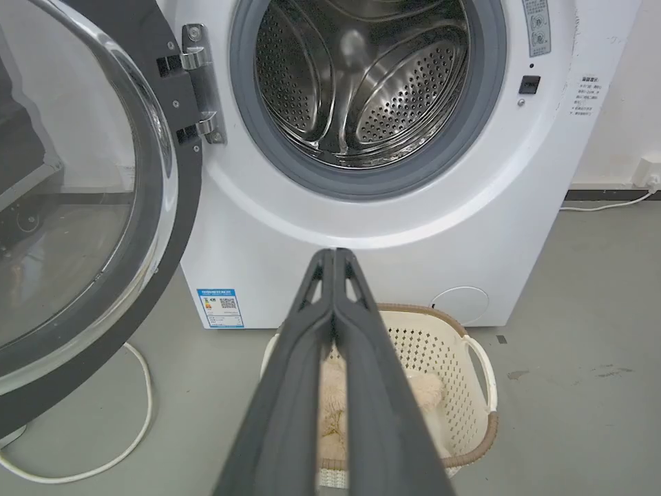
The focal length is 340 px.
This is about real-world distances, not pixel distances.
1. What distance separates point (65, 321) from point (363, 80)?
68 cm.
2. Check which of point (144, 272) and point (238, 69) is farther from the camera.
Point (238, 69).
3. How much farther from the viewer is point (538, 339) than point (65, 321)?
36 cm.
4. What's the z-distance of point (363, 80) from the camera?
73 cm.
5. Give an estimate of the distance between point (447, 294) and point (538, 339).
25 cm.
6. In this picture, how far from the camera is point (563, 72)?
39 cm.
